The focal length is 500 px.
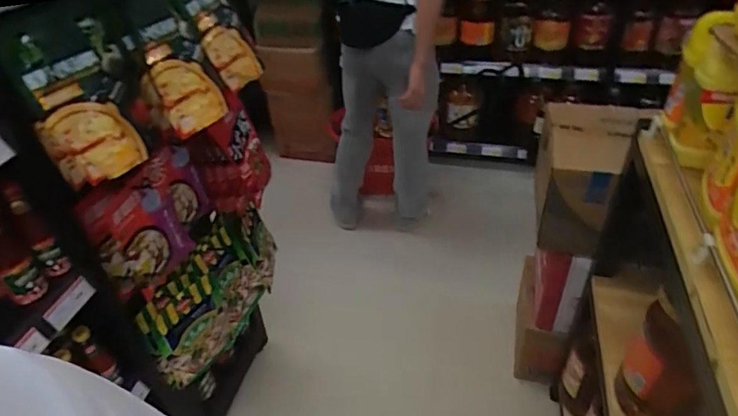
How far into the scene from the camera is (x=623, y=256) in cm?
111.2

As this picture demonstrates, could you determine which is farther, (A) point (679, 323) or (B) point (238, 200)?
(B) point (238, 200)

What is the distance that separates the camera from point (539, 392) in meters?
1.39

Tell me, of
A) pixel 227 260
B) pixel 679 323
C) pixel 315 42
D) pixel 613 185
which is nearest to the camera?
pixel 679 323

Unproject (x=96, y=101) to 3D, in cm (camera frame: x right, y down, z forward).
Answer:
(-41.1, -16.1, 76.0)

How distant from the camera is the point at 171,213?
96.5cm

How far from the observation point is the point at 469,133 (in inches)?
80.44

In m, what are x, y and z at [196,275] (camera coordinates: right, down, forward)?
(-0.371, 0.145, 1.080)

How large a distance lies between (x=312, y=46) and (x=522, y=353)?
119.2 cm

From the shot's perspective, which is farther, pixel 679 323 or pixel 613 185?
pixel 613 185

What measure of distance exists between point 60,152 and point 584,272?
1.09 metres

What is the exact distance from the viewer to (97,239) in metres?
0.86

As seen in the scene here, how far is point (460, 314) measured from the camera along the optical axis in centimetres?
167.6

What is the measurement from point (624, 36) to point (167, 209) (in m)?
1.61

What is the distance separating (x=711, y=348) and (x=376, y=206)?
53.52 inches

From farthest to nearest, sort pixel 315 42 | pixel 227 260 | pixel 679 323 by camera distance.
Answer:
pixel 315 42 > pixel 227 260 > pixel 679 323

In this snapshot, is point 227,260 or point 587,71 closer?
point 227,260

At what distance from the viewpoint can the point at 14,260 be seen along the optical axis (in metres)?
0.77

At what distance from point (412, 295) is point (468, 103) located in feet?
2.60

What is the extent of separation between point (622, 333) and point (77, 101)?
109.4 centimetres

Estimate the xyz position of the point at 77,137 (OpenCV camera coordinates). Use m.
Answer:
(-0.428, -0.104, 0.738)

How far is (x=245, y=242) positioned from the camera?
4.010 ft

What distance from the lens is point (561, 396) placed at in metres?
1.31
